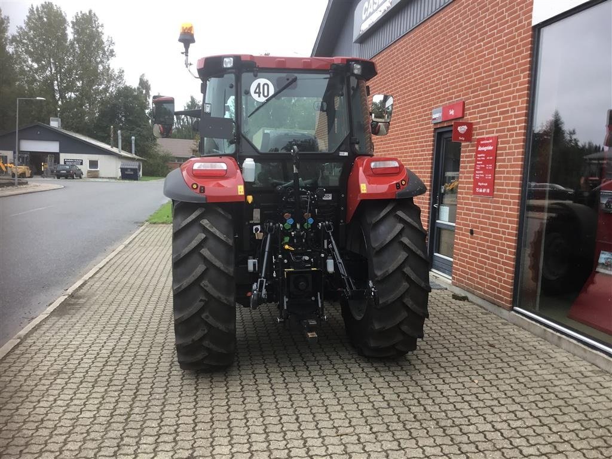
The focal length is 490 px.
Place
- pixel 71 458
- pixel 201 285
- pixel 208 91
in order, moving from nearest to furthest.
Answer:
pixel 71 458 → pixel 201 285 → pixel 208 91

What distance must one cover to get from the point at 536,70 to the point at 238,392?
14.9 ft

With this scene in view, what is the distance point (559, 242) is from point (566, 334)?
1.03 metres

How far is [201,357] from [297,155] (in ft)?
5.89

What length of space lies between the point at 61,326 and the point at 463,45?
242 inches

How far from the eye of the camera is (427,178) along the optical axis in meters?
7.90

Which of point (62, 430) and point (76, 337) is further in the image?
point (76, 337)

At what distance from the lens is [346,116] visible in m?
4.44

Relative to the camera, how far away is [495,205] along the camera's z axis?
19.5 feet

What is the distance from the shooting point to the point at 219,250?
377cm

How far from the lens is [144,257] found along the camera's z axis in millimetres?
9516

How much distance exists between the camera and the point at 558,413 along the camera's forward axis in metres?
3.39

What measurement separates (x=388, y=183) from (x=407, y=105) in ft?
16.4

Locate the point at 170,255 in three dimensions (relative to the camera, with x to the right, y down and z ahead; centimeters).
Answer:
(-272, 52, 982)

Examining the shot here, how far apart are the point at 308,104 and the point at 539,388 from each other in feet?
9.83

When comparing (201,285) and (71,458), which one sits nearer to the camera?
(71,458)

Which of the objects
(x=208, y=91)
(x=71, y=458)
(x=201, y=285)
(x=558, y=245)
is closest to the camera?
(x=71, y=458)

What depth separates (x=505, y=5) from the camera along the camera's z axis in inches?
229

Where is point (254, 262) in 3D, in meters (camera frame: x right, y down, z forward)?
(-0.44, 0.28, 4.15)

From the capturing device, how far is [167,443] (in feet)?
9.70

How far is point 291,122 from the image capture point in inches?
169

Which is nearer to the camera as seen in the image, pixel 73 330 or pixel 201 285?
pixel 201 285

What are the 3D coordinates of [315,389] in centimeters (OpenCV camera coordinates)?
(7, 122, 372)
